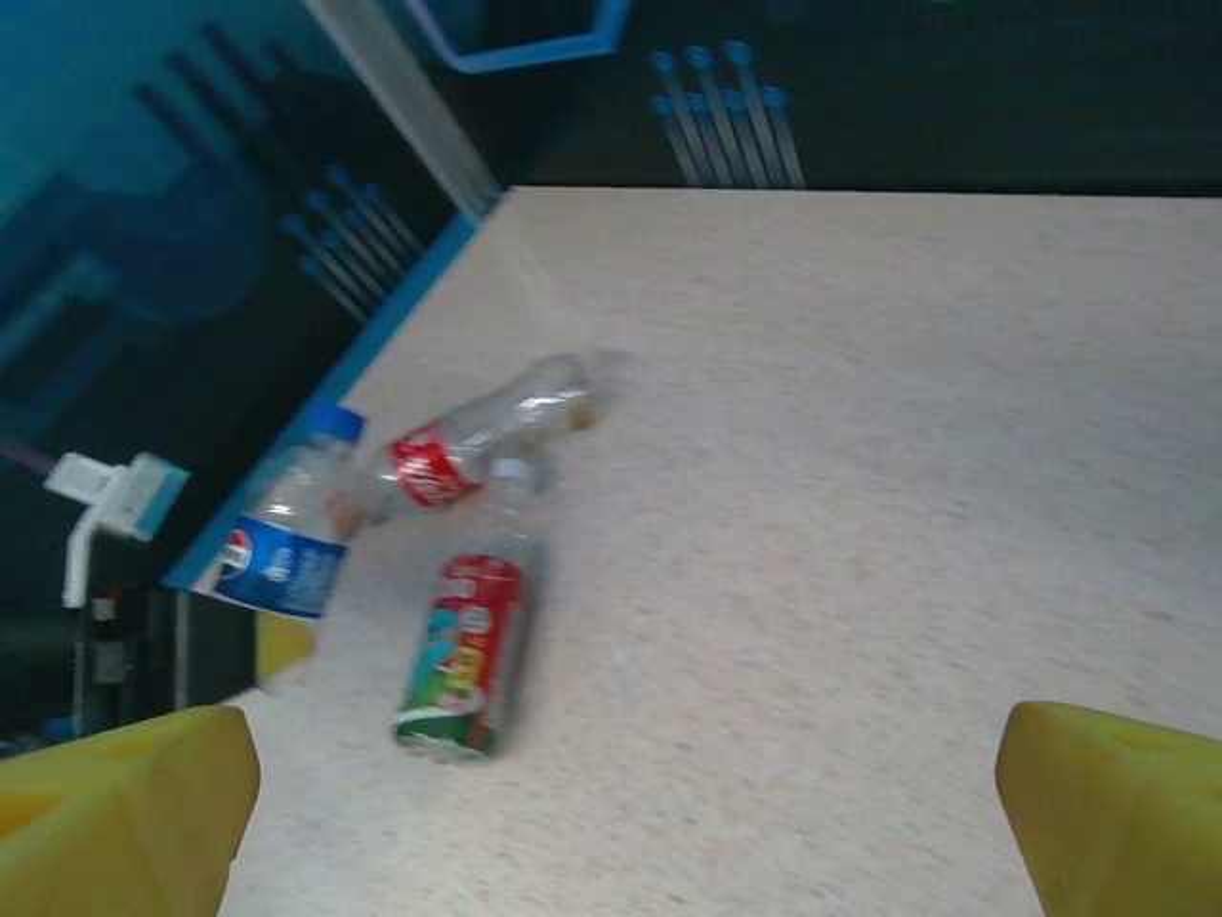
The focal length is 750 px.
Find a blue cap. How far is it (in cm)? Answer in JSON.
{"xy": [333, 419], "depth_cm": 40.5}
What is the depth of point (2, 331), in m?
0.616
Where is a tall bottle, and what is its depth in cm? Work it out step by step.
Pixel: (426, 469)
Opposite edges: (456, 408), (487, 465)
Size in the image = √((487 - 456)² + (465 - 408)²) = 65 px
Physical size ≈ 5.1 cm
Depth = focal length · physical size / size in the image = 750 · 5.1 / 65 = 58.8 cm
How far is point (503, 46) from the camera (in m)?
0.702
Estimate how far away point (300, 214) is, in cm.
77.4
